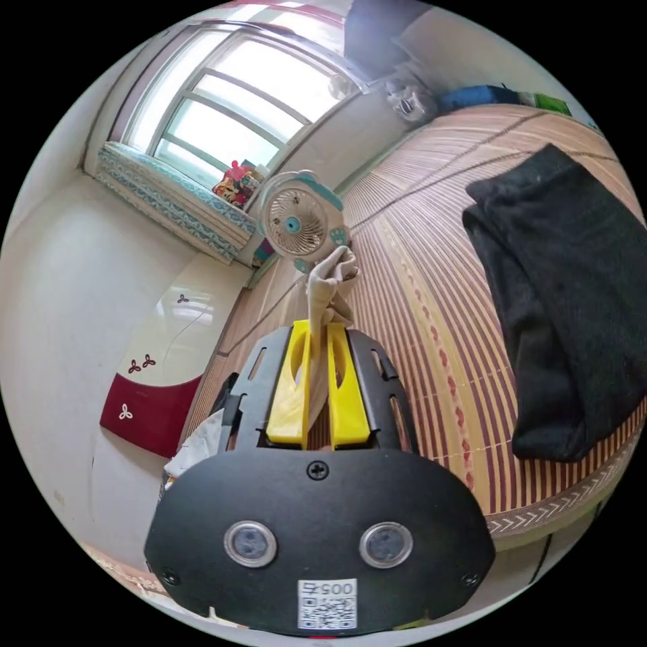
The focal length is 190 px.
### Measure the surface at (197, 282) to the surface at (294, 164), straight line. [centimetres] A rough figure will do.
119

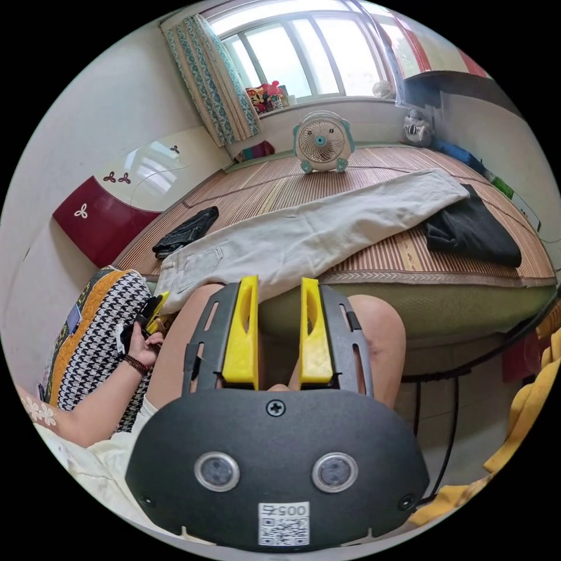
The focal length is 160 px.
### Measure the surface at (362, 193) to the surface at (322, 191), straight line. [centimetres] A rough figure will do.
16

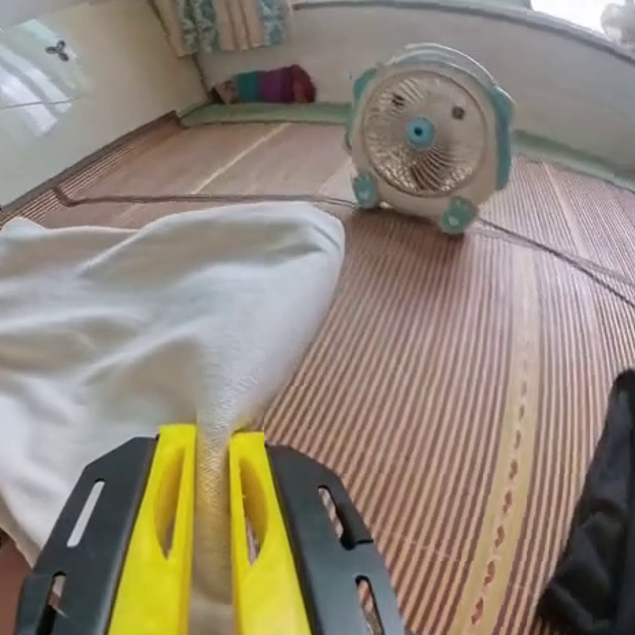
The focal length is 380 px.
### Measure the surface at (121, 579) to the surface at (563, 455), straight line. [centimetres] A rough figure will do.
43

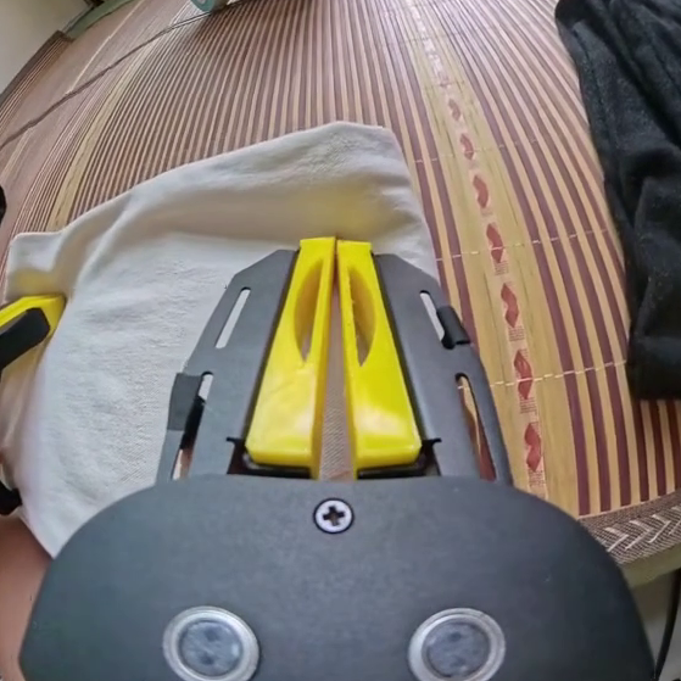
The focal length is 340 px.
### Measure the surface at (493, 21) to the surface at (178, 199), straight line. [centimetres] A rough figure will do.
31

